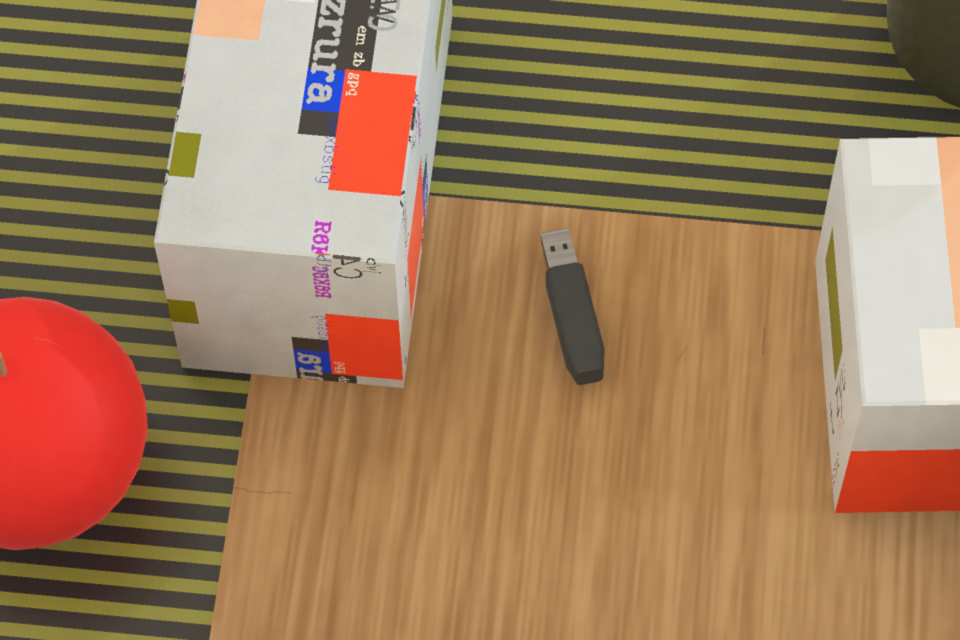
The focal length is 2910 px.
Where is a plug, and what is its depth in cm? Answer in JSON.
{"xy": [572, 308], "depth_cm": 79.2}
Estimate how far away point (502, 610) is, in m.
0.77
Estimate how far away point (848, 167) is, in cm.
74.6
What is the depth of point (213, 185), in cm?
73.9
